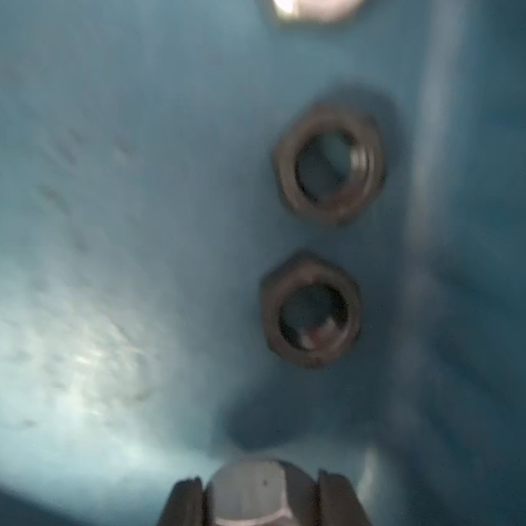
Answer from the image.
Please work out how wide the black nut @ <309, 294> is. 0.9 inches
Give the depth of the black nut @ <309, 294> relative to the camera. 4.0 inches
